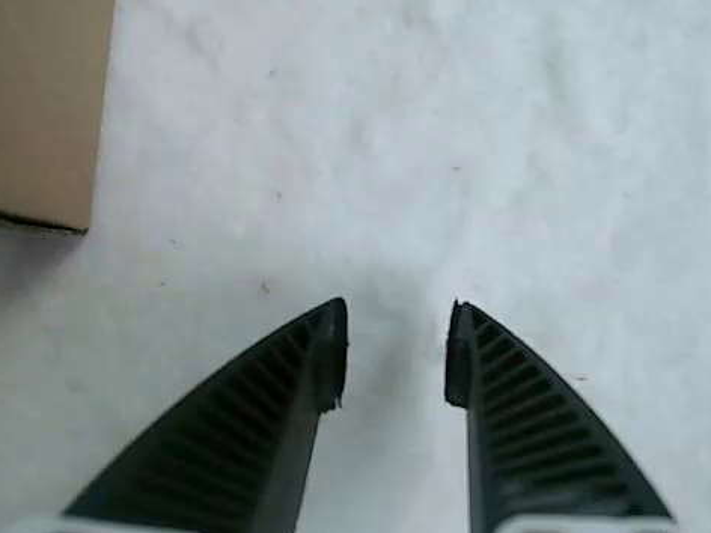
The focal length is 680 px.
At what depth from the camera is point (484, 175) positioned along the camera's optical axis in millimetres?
194

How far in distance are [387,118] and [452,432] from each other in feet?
0.298

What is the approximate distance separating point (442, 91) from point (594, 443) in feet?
0.409

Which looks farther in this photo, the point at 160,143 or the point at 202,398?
the point at 160,143

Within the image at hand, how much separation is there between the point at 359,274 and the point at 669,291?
0.090 meters

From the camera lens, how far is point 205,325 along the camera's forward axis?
0.189 meters

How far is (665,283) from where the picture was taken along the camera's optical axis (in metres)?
0.194

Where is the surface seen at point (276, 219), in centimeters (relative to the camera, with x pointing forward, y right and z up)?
(19.1, -2.2, 1.3)

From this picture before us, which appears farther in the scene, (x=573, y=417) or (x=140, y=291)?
(x=140, y=291)

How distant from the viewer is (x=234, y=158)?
19.2 cm

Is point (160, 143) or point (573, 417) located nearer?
point (573, 417)

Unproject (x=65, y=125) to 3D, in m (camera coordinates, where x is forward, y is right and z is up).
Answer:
(0.166, -0.069, 0.034)

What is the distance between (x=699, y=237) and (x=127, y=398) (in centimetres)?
16.8

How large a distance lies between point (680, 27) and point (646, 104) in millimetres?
26

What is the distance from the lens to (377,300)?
7.49 inches

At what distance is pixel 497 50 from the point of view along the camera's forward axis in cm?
19.6

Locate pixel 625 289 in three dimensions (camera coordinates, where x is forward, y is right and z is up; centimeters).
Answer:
(19.3, 7.8, -0.7)

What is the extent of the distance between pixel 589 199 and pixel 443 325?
0.057 m

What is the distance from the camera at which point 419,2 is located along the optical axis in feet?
0.643

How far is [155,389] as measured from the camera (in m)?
0.186

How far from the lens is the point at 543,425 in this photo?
10.1 cm
